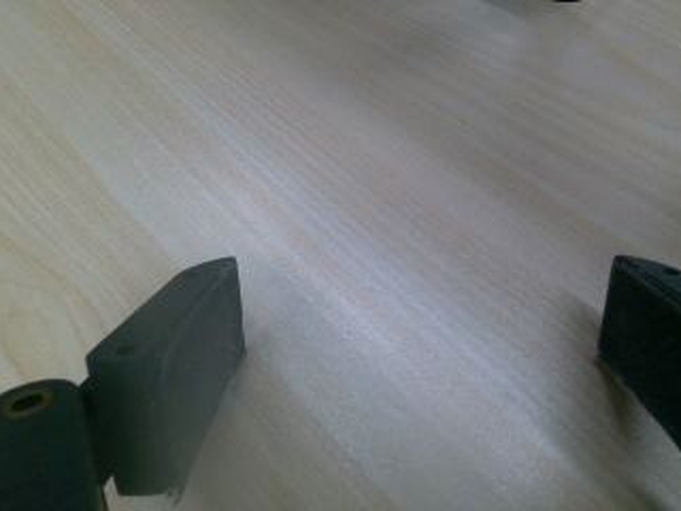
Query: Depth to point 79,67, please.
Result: approx. 15.8 cm
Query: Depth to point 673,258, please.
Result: approx. 10.7 cm
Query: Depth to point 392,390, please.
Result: approx. 9.9 cm
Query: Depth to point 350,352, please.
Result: approx. 10.4 cm
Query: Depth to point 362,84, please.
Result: approx. 14.4 cm
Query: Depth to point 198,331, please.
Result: approx. 7.4 cm
